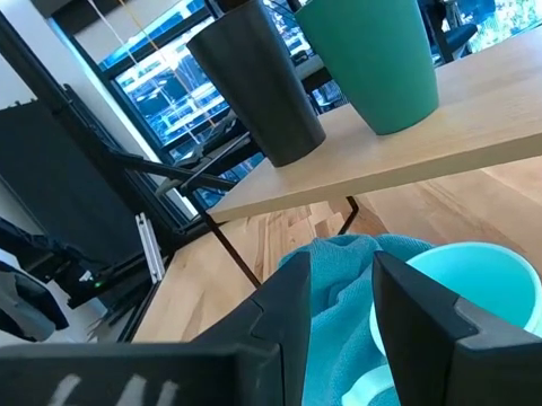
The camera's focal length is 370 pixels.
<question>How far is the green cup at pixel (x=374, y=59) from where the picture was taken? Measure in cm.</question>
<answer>Roughly 23.5 centimetres.</answer>
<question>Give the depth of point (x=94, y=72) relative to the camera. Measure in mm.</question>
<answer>3414 millimetres or so.</answer>
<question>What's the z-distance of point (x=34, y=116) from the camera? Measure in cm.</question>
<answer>That's 281.4 centimetres.</answer>
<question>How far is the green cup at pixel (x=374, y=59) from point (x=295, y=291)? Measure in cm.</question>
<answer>That's roughly 20.4 centimetres.</answer>
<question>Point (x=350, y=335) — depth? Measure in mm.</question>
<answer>Roughly 292 millimetres.</answer>
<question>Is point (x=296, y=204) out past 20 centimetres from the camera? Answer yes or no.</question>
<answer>yes</answer>
